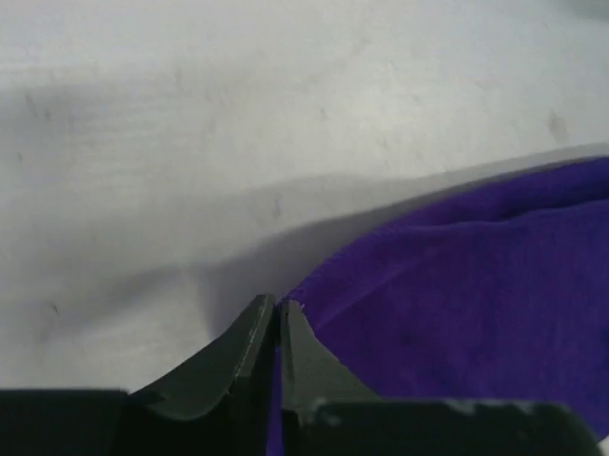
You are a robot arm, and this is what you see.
Question: From the camera's point of view, is the surface at 467,370 or the surface at 307,81 farther away?
Answer: The surface at 467,370.

Question: From the camera's point of view, is the surface at 115,23 or the surface at 431,110 farther away?
Answer: The surface at 431,110.

Question: From the camera's point of view, is the surface at 131,403 or the surface at 603,115 farther away?
Answer: The surface at 603,115.

